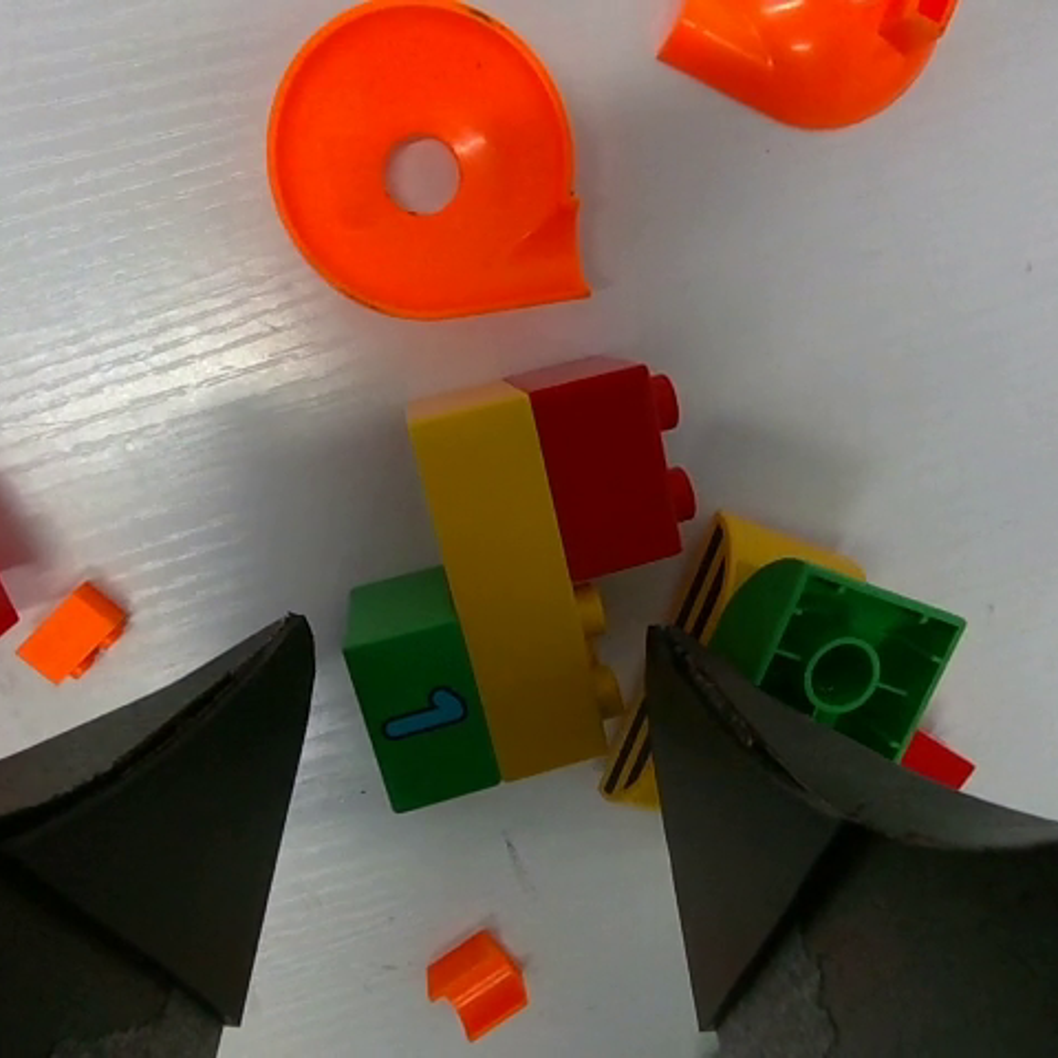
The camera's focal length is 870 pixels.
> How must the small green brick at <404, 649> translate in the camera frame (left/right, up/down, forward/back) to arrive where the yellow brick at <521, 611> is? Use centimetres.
1.9 centimetres right, 0.6 centimetres up and 0.1 centimetres forward
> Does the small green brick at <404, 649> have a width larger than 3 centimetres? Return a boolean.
false
